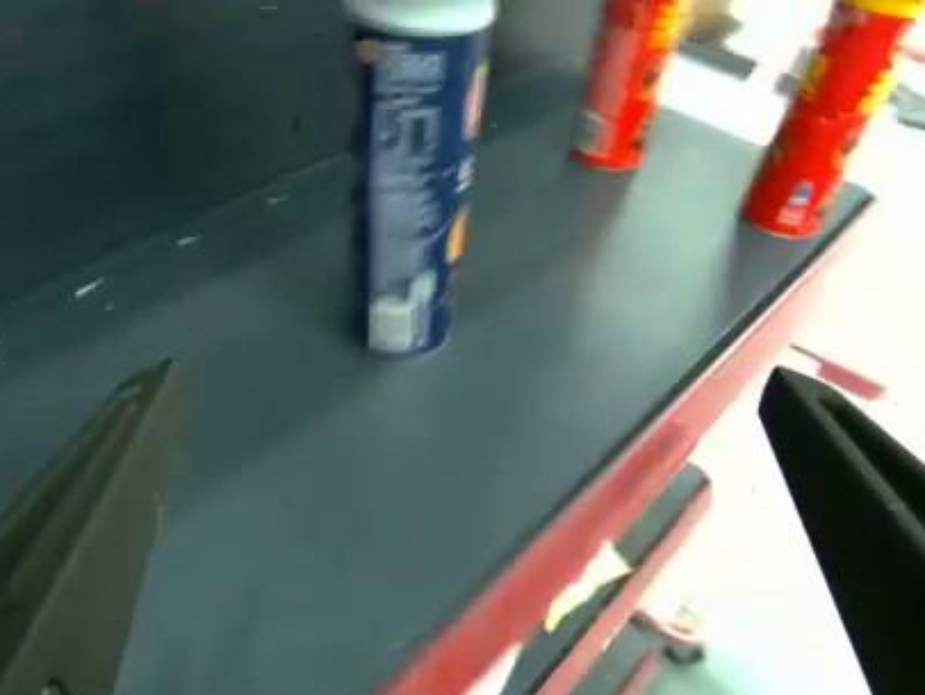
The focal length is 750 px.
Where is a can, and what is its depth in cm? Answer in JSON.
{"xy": [639, 33], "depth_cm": 58.2}
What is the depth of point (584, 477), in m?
0.416
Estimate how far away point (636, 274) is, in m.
0.557
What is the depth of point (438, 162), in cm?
38.8
